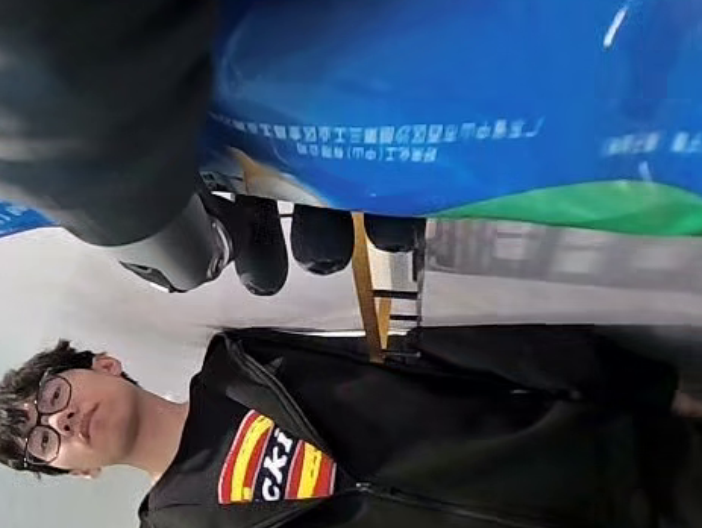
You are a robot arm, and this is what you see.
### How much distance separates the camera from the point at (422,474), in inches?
17.5

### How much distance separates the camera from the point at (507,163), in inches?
3.4

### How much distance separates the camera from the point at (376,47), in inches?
2.7

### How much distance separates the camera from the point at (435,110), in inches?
3.0

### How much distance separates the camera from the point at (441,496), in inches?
16.8

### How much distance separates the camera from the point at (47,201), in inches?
2.5

